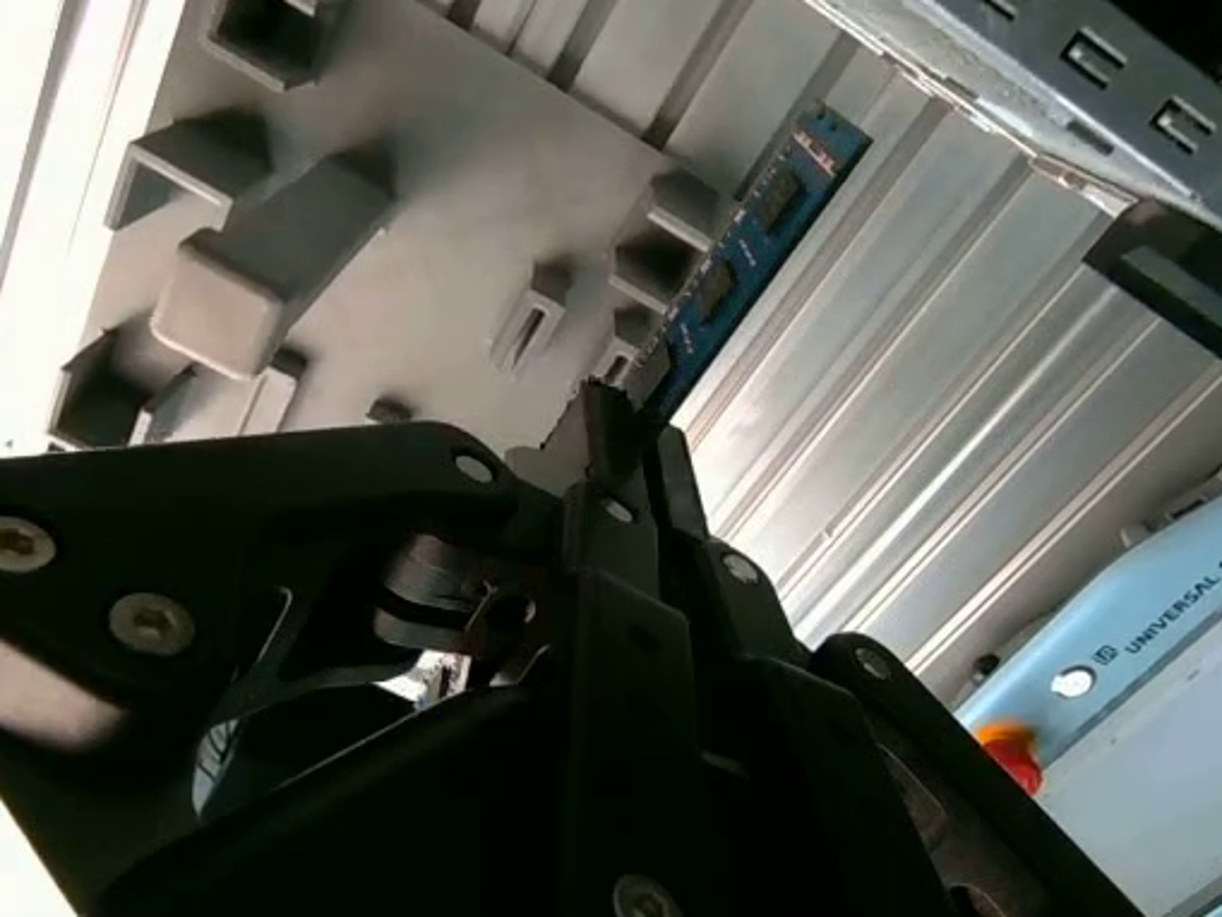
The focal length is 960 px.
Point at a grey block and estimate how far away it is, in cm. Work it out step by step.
Location: (212, 157)
Edge pixels: (120, 175), (271, 164)
Span in pixels = √((271 - 120)² + (175 - 164)²) = 151 px
Physical span ≈ 5.4 cm
Distance = focal length · physical span / span in pixels = 960 · 5.4 / 151 = 34.3 cm
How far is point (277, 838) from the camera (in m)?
0.066
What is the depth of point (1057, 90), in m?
0.171
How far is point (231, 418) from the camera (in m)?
0.400
